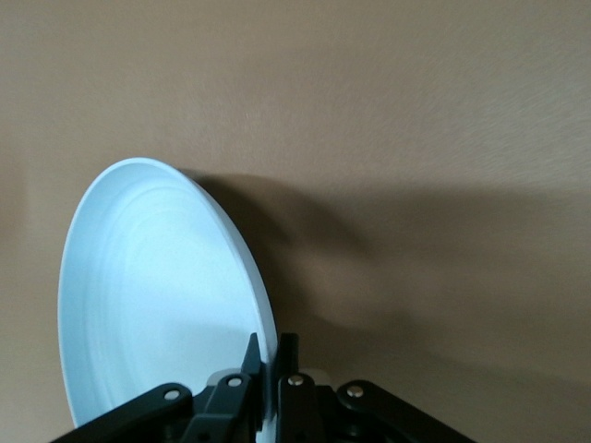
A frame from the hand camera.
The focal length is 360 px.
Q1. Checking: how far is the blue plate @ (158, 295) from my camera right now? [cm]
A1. That's 22.4 centimeters.

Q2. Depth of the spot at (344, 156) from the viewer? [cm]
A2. That's 16.7 centimeters.

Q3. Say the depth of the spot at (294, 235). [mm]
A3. Around 185 millimeters.

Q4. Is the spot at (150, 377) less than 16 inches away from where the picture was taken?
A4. yes

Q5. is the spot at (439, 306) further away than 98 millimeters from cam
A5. yes

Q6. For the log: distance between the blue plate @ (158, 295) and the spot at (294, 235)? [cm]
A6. About 10.2 centimeters apart.

